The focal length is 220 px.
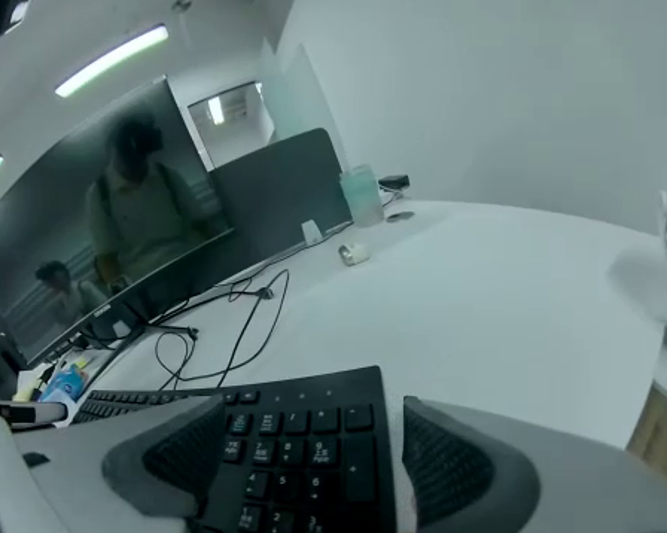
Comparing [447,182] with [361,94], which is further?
[361,94]

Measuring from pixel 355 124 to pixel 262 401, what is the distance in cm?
190.6

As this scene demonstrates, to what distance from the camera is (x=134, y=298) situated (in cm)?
40.8

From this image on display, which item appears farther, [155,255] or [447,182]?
[447,182]

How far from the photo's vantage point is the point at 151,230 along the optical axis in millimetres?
320

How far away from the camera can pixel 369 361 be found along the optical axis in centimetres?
17.5

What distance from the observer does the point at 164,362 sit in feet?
0.88

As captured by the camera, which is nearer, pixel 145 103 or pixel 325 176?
pixel 145 103

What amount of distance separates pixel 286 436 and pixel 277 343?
0.436ft

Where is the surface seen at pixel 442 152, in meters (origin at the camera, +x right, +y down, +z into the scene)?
(0.582, -0.605, 1.087)

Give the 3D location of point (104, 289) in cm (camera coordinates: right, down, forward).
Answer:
(-41.7, 3.3, 29.1)

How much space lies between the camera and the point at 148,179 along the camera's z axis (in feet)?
1.01

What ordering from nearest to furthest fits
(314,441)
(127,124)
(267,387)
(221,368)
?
(314,441) < (267,387) < (221,368) < (127,124)

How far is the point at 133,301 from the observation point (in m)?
0.41

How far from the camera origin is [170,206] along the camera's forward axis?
32.9 centimetres

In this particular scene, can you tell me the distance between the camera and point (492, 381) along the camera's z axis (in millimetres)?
120

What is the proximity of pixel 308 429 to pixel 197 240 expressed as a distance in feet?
1.19

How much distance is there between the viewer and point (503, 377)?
0.392 ft

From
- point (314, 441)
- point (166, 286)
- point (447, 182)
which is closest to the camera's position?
point (314, 441)

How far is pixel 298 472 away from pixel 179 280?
0.50m

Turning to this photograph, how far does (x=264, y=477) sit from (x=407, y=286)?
225mm

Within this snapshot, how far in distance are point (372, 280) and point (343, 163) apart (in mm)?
1935

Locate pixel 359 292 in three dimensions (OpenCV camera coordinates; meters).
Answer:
(0.033, 0.032, 0.278)
